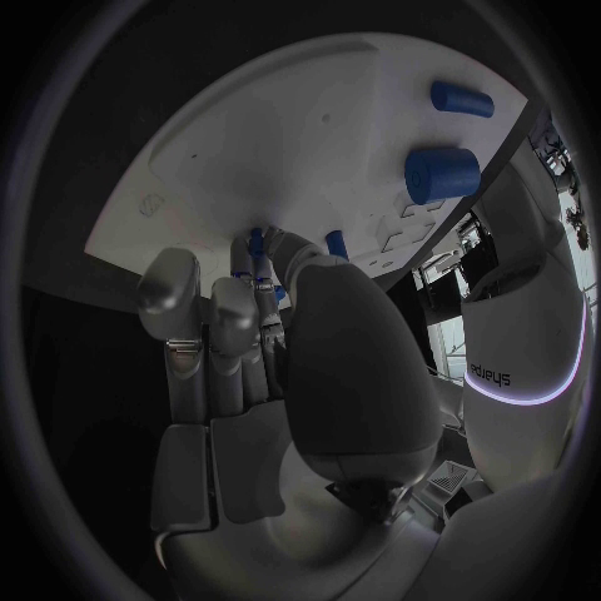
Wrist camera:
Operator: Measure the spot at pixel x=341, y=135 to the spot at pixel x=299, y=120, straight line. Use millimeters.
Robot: Straight line: 23 mm.
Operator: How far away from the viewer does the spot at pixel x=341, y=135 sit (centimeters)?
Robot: Close to 6.8 cm.
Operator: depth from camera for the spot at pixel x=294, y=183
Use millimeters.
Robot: Around 90 mm.
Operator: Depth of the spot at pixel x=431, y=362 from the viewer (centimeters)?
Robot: I'd estimate 106.7 cm.
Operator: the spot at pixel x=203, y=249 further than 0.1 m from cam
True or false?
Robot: True.
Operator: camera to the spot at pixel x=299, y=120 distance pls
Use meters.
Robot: The camera is 0.058 m from the spot at pixel x=299, y=120.
